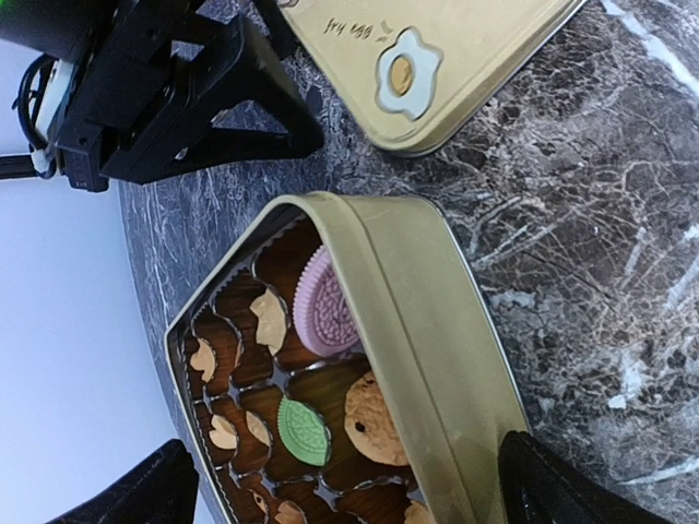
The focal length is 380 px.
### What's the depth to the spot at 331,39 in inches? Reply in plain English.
Roughly 5.6in.

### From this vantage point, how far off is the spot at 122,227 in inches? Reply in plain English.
Estimated at 22.6in.

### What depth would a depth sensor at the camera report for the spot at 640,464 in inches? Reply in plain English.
I'd say 3.2in.

